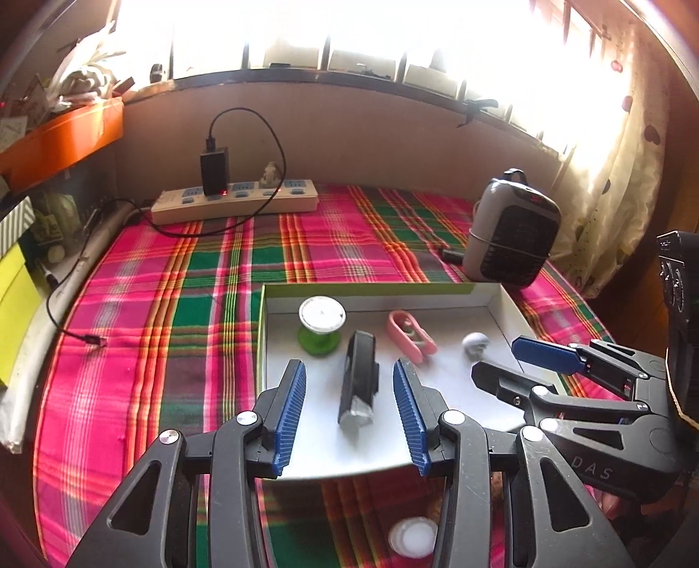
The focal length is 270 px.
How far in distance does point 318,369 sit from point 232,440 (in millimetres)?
134

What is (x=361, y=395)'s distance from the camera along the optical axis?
16.0 centimetres

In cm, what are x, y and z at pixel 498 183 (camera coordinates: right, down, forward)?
(16.5, -12.6, 24.6)

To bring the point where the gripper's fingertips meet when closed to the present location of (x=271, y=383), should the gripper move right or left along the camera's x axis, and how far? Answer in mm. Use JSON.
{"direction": "left", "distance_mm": 55}

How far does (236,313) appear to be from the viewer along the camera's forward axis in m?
0.224

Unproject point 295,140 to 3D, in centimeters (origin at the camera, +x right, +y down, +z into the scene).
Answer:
(-9.4, -27.4, 40.7)

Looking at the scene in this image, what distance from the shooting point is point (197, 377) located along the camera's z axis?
0.573ft

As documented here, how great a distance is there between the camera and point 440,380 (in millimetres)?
205

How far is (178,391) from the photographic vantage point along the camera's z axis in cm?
16.3

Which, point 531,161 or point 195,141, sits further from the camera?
point 531,161

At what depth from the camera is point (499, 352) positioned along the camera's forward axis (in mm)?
234

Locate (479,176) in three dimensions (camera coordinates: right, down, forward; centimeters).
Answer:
(30.0, -27.9, 52.3)

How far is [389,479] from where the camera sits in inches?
5.71

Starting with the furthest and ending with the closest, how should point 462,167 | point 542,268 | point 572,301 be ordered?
point 462,167
point 542,268
point 572,301

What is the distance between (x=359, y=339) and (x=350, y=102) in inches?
16.34

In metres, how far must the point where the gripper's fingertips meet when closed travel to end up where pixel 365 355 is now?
0.054

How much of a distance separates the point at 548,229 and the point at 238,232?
38.6 cm

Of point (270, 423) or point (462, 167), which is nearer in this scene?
point (270, 423)

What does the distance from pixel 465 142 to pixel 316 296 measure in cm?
49.4

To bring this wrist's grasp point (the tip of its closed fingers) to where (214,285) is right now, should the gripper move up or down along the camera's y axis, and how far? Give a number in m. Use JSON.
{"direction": "up", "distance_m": 0.047}

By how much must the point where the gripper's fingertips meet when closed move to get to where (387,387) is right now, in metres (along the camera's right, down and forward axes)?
(0.030, 0.033, 0.065)

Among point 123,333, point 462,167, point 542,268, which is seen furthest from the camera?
point 462,167

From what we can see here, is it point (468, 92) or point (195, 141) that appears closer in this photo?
point (195, 141)

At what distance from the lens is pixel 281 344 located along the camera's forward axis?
0.208m

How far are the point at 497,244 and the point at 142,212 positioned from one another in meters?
0.500

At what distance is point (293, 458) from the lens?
0.478 ft

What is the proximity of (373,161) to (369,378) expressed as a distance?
43.2 cm
